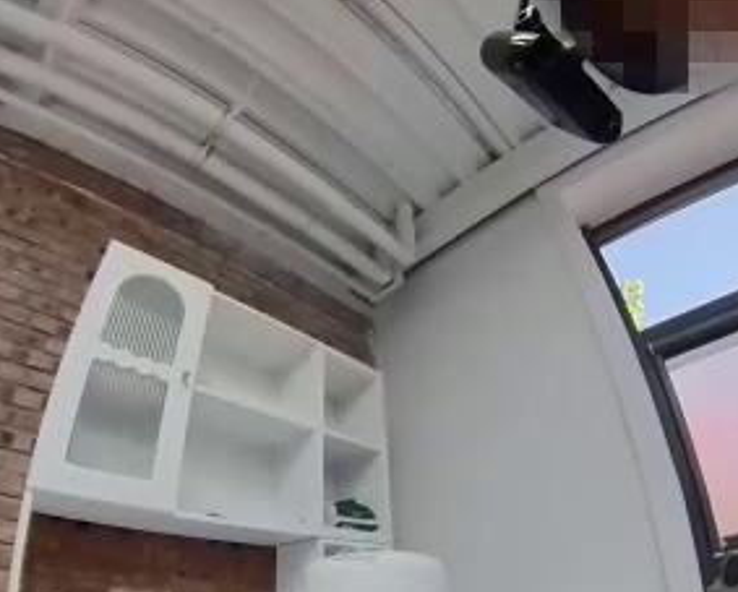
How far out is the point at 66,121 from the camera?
4.498 ft

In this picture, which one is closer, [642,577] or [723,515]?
[642,577]

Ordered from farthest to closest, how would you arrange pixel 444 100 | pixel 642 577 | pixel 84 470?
1. pixel 444 100
2. pixel 642 577
3. pixel 84 470

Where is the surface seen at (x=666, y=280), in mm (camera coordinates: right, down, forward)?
(1311, -154, 1570)

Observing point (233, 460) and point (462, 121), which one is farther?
point (462, 121)

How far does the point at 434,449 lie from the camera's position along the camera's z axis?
60.46 inches

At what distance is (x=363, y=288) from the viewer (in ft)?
7.04

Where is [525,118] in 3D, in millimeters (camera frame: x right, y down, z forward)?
(772, -941, 2003)

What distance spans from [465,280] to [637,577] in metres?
1.49

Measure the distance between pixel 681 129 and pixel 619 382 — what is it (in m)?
1.25

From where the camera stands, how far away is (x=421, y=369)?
1.85 meters

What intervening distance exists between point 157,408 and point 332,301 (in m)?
1.43

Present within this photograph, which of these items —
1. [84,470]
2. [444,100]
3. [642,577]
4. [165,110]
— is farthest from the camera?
[444,100]

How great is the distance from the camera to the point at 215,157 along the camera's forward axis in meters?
1.59

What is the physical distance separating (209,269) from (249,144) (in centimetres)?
53.8

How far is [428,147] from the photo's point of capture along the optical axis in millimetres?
2110

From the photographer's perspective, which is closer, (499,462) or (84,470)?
(84,470)

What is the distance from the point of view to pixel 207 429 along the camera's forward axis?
1128 mm

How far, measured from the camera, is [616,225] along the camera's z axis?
186.7 centimetres

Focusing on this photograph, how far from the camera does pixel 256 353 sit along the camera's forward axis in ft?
4.61

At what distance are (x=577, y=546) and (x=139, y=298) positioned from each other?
58.40 inches

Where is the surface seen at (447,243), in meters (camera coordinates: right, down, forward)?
(0.428, -0.298, 2.245)

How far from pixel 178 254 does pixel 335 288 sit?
0.88 meters
